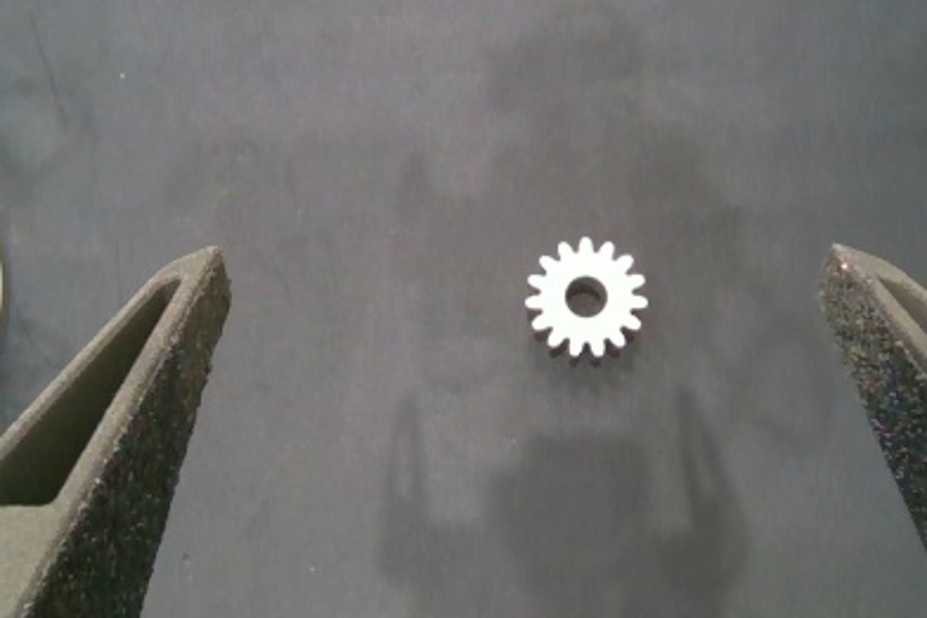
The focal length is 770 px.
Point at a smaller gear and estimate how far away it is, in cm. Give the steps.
Location: (587, 301)
Edges: (553, 350), (615, 257)
Apparent span = √((615 - 553)² + (350 - 257)²) = 112 px
Real span ≈ 3.9 cm
Distance from the camera = focal length · real span / apparent span = 770 · 3.9 / 112 = 26.8 cm
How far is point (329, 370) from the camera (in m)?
0.300
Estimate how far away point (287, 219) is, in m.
0.311
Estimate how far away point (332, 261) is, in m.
0.307
